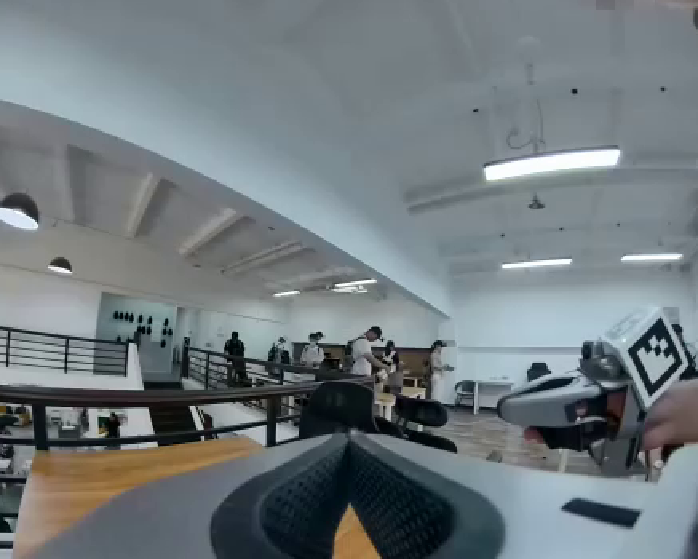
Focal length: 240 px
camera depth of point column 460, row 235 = 183.7in
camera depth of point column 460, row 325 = 220.7in
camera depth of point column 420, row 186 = 140.8in
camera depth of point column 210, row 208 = 174.9in
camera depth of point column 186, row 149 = 45.9in
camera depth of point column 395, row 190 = 144.0in
